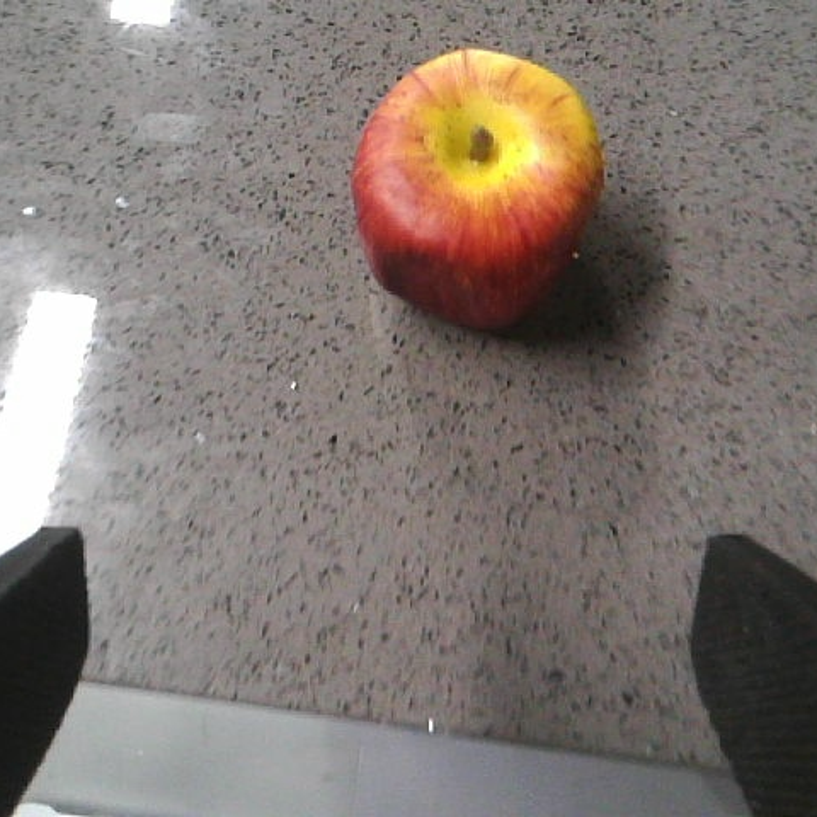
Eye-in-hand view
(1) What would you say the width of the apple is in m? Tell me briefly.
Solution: Around 0.063 metres, I'd say.
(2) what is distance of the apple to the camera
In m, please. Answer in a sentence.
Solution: It's about 0.217 metres away.
